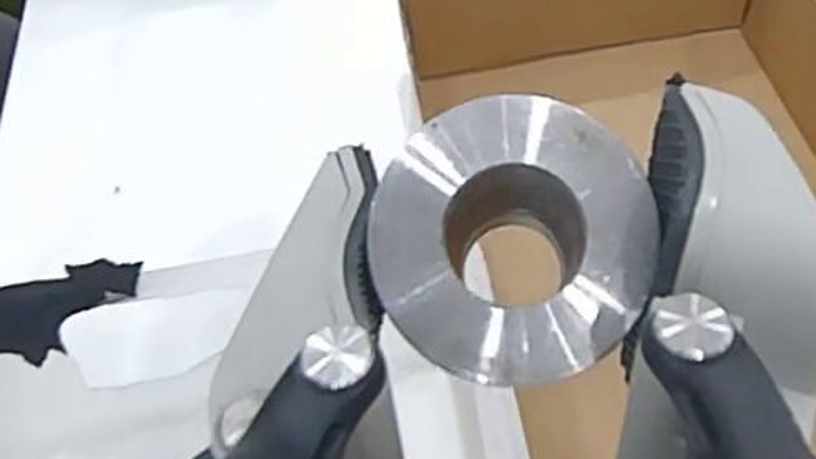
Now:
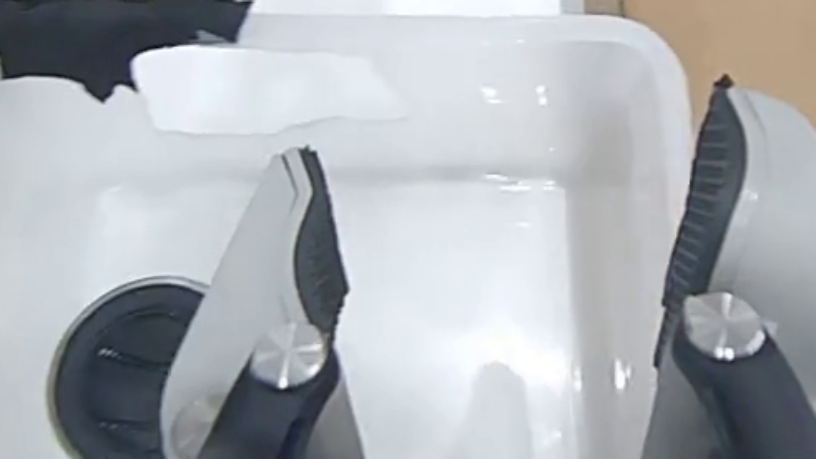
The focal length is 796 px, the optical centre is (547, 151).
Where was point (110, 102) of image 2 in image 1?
[46, 366]
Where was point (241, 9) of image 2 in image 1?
[135, 269]
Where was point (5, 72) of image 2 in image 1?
out of view
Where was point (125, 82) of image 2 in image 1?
[55, 346]
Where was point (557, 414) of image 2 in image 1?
out of view
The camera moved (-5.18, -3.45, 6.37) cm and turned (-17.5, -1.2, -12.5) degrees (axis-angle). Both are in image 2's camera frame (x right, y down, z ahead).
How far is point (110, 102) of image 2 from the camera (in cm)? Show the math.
In image 1: (46, 366)
Lens distortion: too large to triangulate
Depth by eye ≈ 23.3 cm
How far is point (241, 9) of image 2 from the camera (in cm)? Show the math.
In image 1: (135, 269)
Lens distortion: small
Corrected for the turn = (135, 269) rotated by (17.5, 1.2, 12.5) degrees = (159, -66)
Disparity in x = 159 − 241 = -82 px
Pixels from centre = 159 − 547 = -388 px
Depth = (focal length × move right − pixels from centre × move ahead) / disparity = (796 × (-5.18) − (-388) × 6.37) / (-82) = (-4123.28 − (-2471.56)) / (-82) = -1651.72 / (-82) = 20.1 cm
